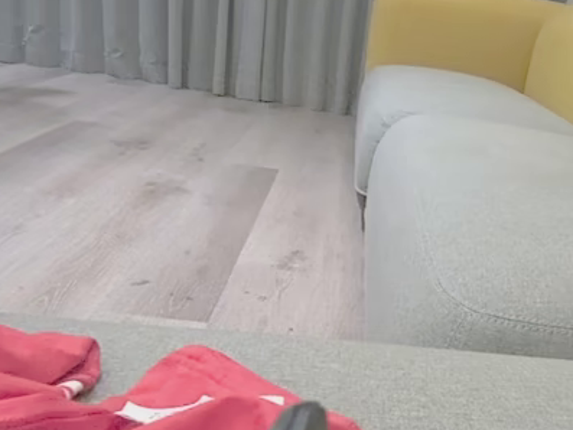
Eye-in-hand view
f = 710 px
What's the z-distance of the surface at x=531, y=126 from the camera? [meters]
1.66 m
Need to know if the surface at x=212, y=15 is further from the camera than the surface at x=549, y=182. Write 1 for yes and 0 for no.
1
Compute the norm of the vector from the surface at x=549, y=182 to the surface at x=536, y=6. [meters]
1.96 m
